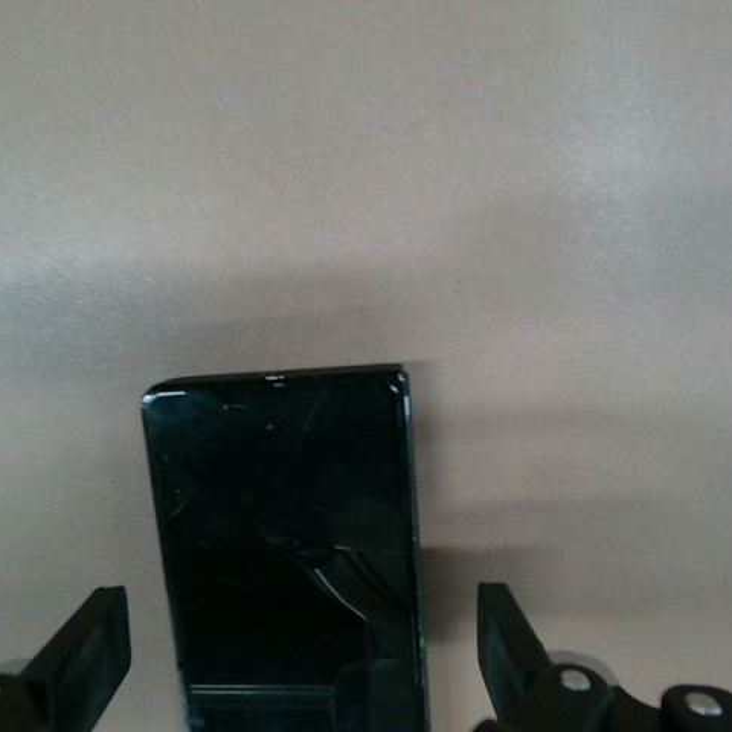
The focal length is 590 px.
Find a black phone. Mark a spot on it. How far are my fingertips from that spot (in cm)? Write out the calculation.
Where the fingertips would meet: pixel (306, 596), depth: about 16.4 cm
Black phone: pixel (285, 496), depth: about 15.1 cm
Ahead = object depth - fingertip depth = 15.1 - 16.4 = -1.3 cm
Right of the fingertips: about -0.4 cm
Down from the fingertips: about -3.1 cm
Total distance = sqrt(ahead^2 + right^2 + down^2) = sqrt((-1.3)^2 + (-0.4)^2 + (-3.1)^2) = 3.4 cm
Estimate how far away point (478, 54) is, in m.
0.143
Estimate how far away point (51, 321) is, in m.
0.164
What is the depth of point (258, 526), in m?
0.153
